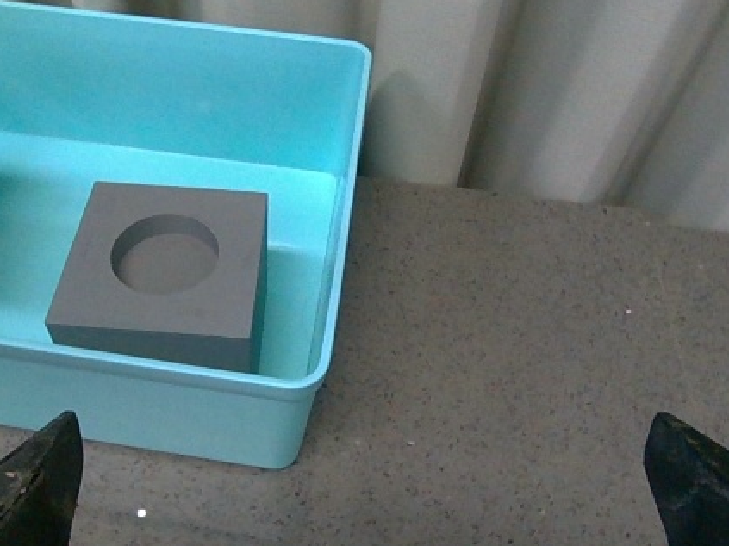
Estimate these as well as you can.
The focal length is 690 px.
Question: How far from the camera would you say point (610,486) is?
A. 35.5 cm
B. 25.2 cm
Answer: A. 35.5 cm

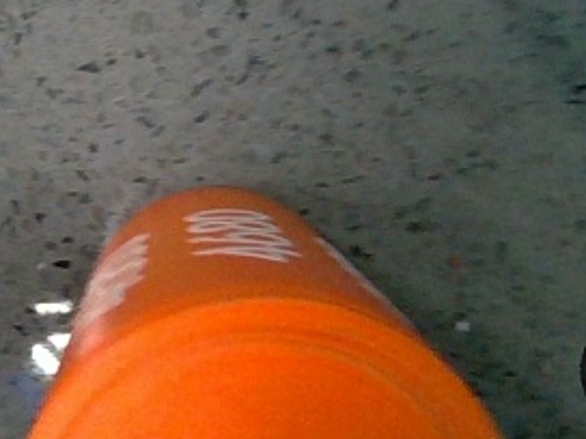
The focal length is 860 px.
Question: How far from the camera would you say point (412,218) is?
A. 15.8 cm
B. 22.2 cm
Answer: A. 15.8 cm

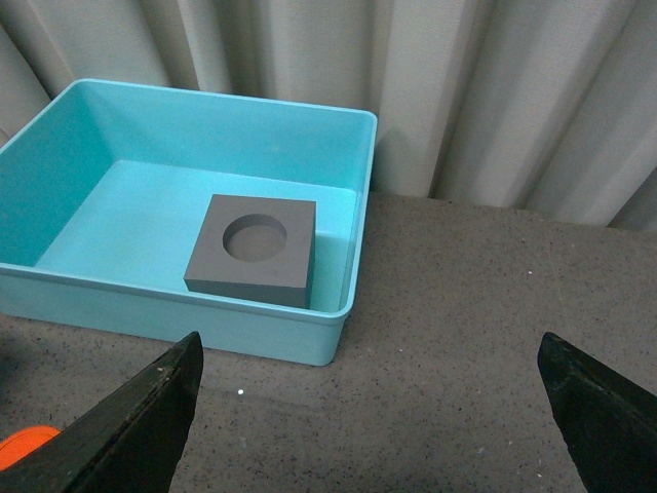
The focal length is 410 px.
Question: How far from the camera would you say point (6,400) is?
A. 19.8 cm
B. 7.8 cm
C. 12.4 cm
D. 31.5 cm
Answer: D. 31.5 cm

